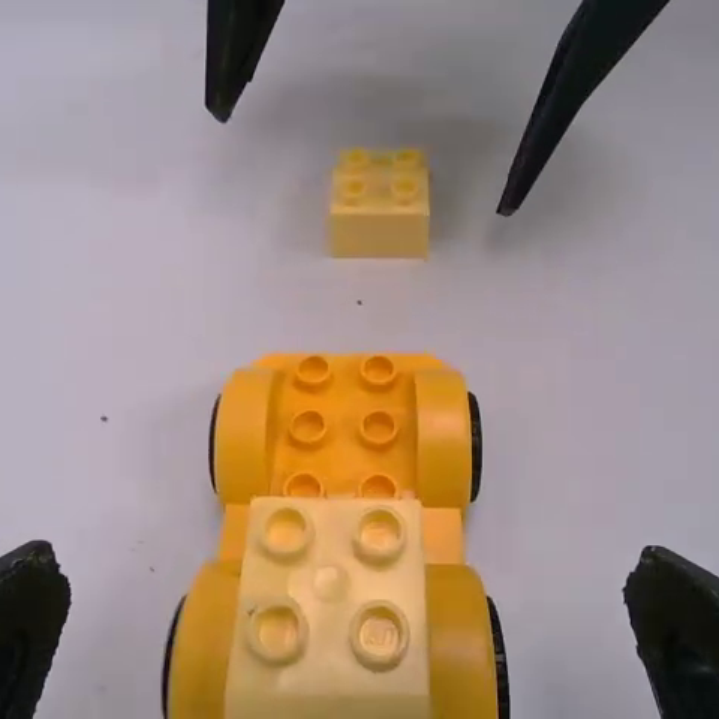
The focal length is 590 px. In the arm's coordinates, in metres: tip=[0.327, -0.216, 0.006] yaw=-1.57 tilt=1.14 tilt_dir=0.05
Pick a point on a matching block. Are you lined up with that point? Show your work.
Matching block: at (328, 601)
Going straight down, the gripper lands at: (346, 585)
Error right in the picture ≈ -0.003 m
Error up in the picture ≈ -0.002 m
Picture right, in the arm's axes = (cos(yaw), sin(yaw)) = (cos(-1.57), sin(-1.57)) = (0.001, -1.000)
Picture up, in the arm's axes = (-sin(yaw), cos(yaw)) = (1.000, 0.001)
Move = error right · picture right + error up · picture up = -0.003 · (0.001, -1.000) + (-0.002) · (1.000, 0.001) = (-0.002, 0.003) m
Goal = tip + move = (0.327, -0.216) + (-0.002, 0.003) = (0.325, -0.213) m
Length of the move = √((-0.002)² + 0.003²) = 0.004 m
Lined up (within 0.02 m)? 0.004 < 0.02, so yes
